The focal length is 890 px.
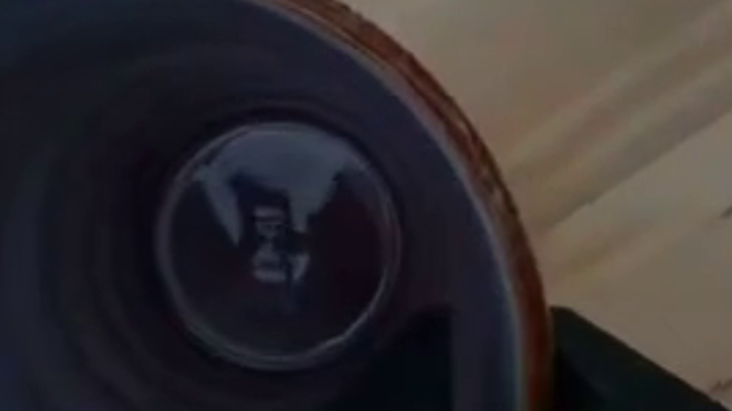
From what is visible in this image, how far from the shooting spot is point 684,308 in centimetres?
22.8

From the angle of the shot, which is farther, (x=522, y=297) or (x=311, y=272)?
(x=311, y=272)

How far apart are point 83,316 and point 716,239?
0.158 metres

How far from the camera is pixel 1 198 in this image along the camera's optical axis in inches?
5.20

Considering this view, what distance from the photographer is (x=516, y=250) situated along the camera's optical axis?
88 mm

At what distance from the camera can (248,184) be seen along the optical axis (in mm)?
161

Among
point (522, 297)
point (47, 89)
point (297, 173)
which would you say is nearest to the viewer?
point (522, 297)

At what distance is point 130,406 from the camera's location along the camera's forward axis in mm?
149

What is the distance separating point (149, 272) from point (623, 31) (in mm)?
145

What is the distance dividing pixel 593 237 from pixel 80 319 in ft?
0.455

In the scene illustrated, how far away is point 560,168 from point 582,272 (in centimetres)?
2.9

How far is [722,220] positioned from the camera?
226 millimetres

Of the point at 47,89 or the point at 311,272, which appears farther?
the point at 311,272

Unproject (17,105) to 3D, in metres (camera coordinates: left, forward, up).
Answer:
(0.045, 0.119, 0.013)

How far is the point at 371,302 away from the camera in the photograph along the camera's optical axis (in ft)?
0.527

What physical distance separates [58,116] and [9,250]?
0.024m

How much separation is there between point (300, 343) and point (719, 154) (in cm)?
12.8

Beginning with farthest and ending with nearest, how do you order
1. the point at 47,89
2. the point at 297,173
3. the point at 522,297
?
the point at 297,173, the point at 47,89, the point at 522,297

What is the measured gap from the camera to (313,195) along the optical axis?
0.159 metres

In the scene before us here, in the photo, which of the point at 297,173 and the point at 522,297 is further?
the point at 297,173

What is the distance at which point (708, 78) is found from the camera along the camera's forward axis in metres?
0.229

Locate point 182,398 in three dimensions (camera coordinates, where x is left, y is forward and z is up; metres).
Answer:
(0.031, 0.156, -0.033)

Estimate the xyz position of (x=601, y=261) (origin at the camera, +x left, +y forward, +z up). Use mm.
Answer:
(-63, 235, -15)
